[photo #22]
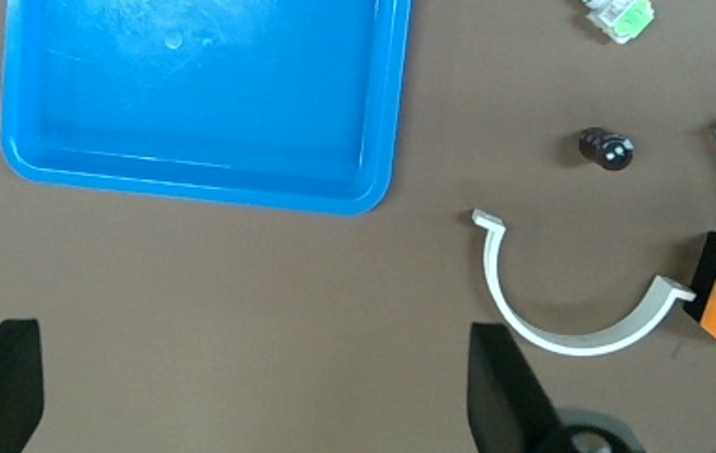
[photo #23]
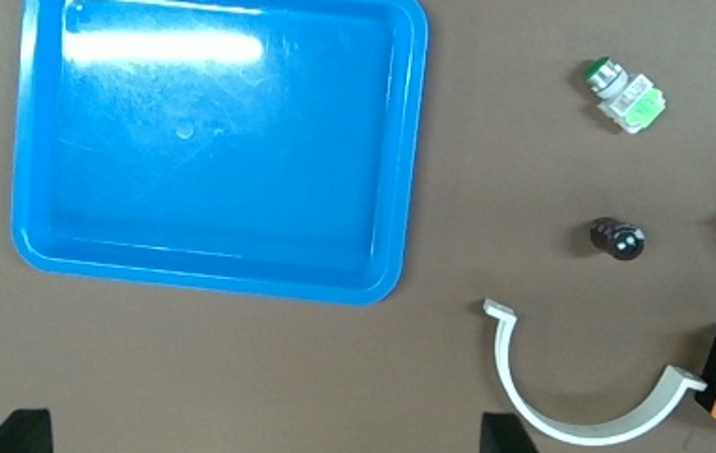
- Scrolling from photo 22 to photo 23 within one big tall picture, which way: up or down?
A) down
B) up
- B
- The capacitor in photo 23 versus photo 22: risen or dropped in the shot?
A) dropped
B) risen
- A
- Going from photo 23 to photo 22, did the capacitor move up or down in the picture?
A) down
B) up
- B
